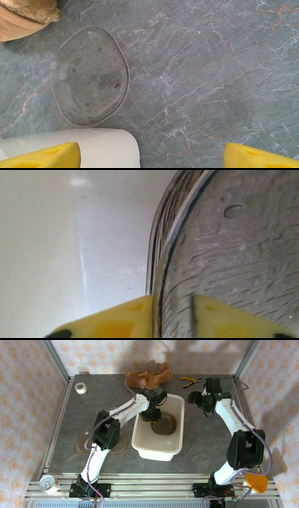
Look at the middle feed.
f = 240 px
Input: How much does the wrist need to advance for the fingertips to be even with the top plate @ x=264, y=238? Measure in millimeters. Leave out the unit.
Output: 45
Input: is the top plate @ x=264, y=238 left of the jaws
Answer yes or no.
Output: No
